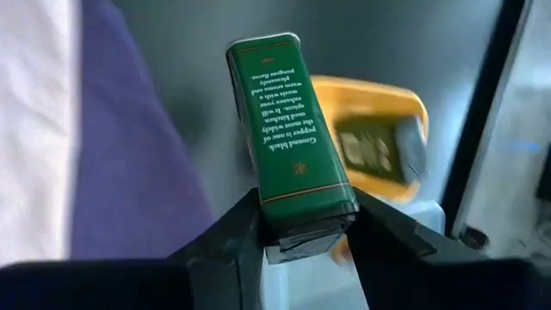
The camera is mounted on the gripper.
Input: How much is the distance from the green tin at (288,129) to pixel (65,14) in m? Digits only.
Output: 0.197
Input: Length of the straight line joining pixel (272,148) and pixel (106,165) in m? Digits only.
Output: 0.180
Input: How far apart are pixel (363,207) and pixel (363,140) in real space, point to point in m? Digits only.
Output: 0.197
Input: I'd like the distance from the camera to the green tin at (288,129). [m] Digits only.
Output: 0.096
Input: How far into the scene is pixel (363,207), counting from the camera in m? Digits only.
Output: 0.086
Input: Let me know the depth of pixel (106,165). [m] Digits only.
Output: 0.216
